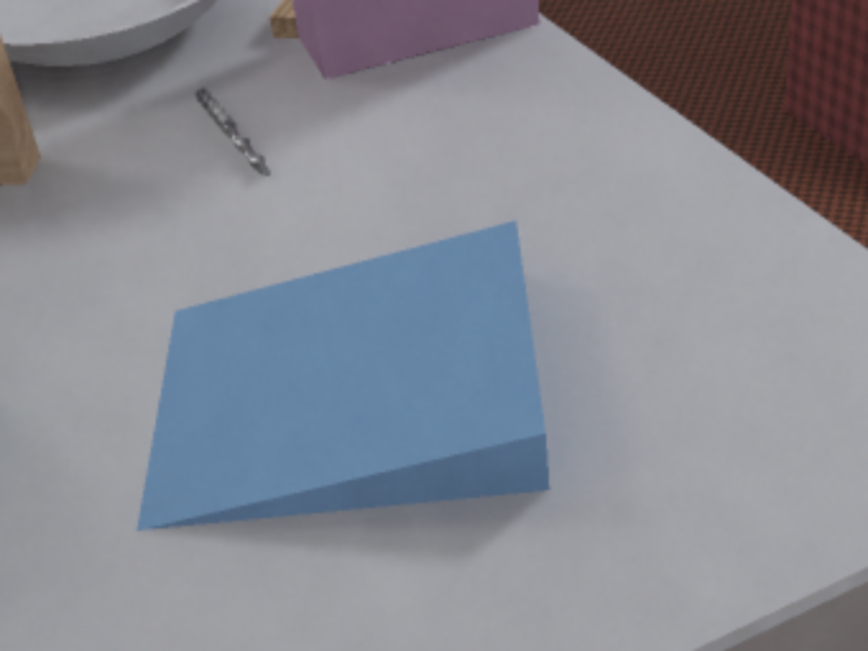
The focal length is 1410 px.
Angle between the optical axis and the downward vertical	53 deg
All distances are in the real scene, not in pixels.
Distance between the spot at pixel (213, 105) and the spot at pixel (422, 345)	17.1 centimeters
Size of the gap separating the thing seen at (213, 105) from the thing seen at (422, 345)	6.8 centimeters
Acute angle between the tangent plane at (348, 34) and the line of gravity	0 deg
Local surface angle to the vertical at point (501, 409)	80 deg
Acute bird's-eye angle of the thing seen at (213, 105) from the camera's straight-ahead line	22 deg
